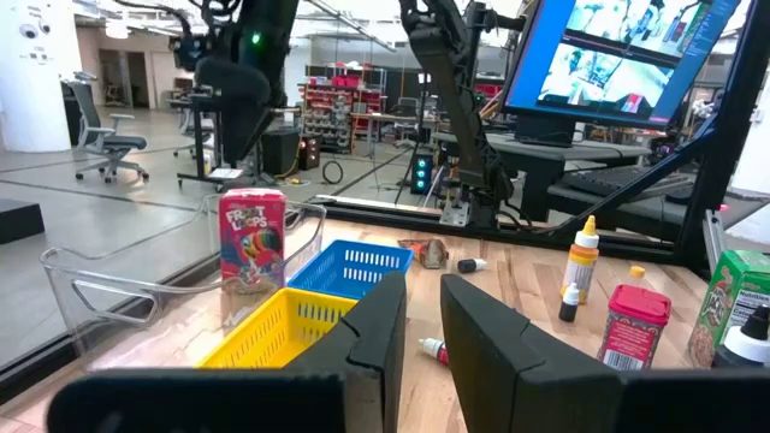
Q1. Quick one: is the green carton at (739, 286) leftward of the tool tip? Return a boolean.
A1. False

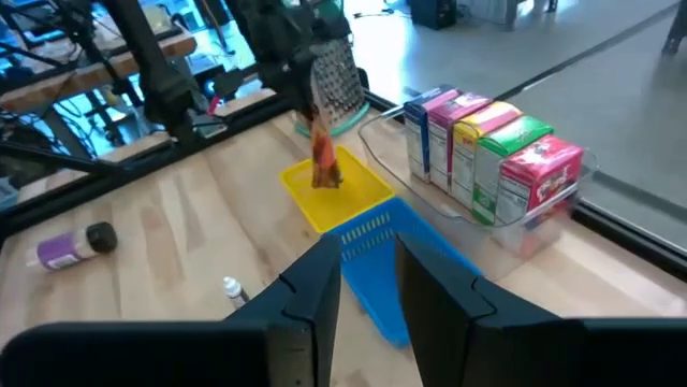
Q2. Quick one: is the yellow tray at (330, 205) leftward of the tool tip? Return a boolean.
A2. True

